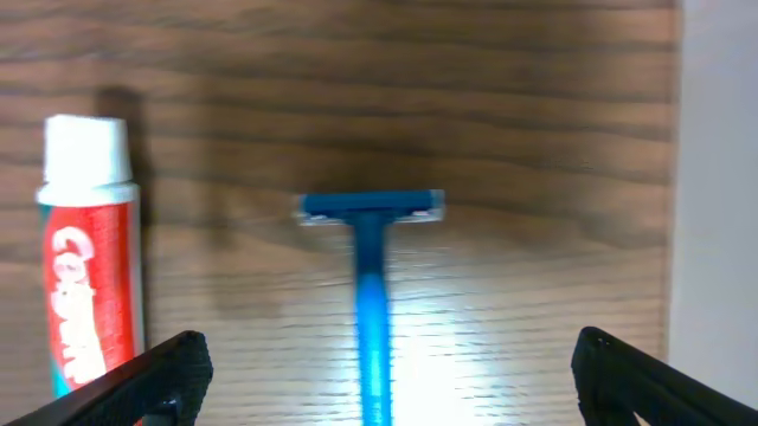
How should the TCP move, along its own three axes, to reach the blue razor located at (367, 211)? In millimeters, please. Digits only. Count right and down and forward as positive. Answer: (-4, -23, 31)
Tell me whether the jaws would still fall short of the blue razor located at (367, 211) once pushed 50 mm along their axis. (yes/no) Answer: No.
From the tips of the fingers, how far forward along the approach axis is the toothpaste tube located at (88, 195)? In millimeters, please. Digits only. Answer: 22
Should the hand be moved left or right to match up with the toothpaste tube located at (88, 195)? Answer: left
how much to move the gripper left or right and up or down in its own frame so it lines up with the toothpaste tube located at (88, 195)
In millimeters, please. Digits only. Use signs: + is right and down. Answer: (-78, -32)
